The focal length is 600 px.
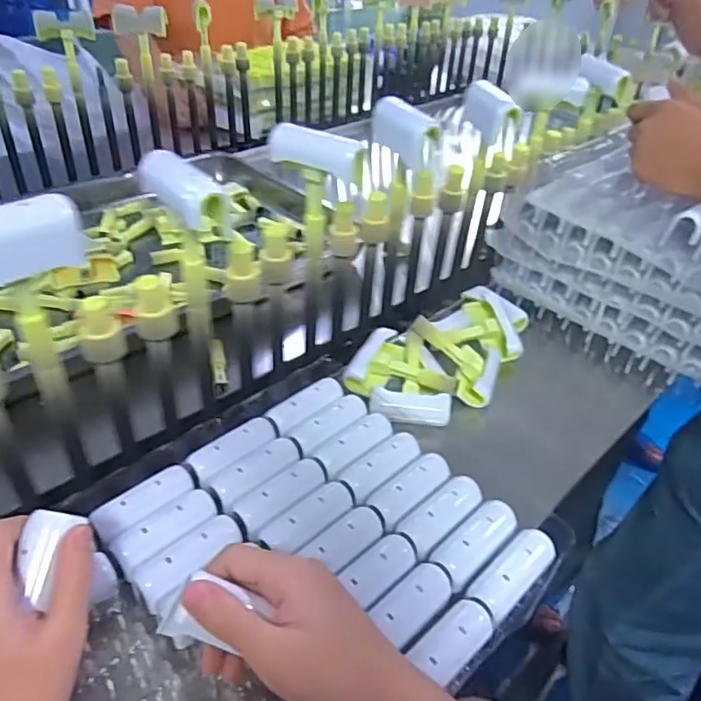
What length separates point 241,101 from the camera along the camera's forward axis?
3.594 ft

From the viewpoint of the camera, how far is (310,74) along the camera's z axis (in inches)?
46.79

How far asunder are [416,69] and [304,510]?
48.20 inches

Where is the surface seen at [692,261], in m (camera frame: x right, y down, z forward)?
(0.327, -0.086, 0.570)

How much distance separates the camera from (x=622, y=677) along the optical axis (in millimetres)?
862

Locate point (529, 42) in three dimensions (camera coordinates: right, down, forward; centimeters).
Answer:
(43.7, -75.1, 145.6)

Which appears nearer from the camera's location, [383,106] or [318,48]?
[383,106]

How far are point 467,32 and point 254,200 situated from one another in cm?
84.1

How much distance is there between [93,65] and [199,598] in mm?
870

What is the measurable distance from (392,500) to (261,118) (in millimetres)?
947

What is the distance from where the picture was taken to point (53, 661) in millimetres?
307

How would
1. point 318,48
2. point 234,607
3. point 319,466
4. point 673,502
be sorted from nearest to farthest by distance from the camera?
point 234,607, point 319,466, point 673,502, point 318,48

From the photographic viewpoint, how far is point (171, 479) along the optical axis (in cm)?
46.2

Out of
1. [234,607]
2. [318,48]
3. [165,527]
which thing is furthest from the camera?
[318,48]

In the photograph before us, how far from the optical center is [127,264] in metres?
0.795

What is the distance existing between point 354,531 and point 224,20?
1.385 metres

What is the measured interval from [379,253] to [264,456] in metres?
0.235

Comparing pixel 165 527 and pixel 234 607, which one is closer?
pixel 234 607

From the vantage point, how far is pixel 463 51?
1462 mm

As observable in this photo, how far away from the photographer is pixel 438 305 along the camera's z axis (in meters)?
0.720

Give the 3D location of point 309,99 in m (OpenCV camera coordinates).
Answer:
(-0.083, -0.512, 1.216)

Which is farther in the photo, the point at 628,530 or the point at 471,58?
the point at 471,58

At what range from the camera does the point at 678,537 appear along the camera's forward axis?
0.716 meters
